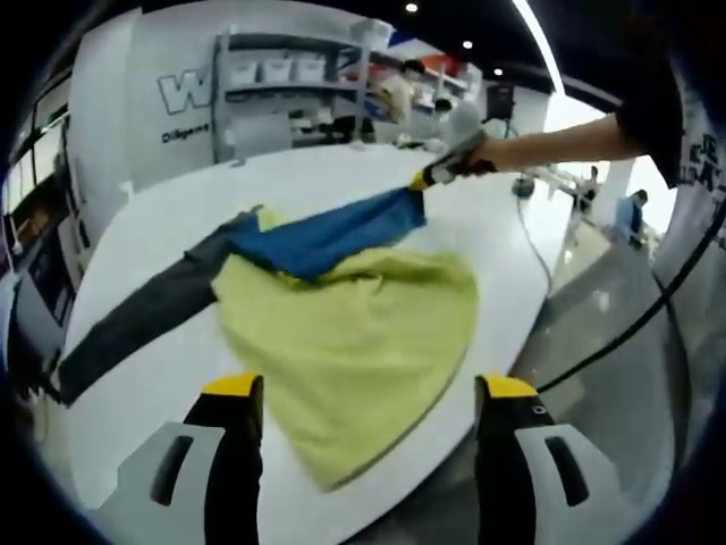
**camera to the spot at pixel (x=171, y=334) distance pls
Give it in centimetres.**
20.6 centimetres

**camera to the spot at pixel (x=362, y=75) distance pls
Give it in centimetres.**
200.5 centimetres

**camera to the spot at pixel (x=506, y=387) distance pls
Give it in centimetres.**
9.0 centimetres

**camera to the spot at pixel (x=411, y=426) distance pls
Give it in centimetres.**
17.2 centimetres

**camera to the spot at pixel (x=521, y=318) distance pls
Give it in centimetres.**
28.3 centimetres

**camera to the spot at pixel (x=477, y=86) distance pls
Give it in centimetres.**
337.0 centimetres

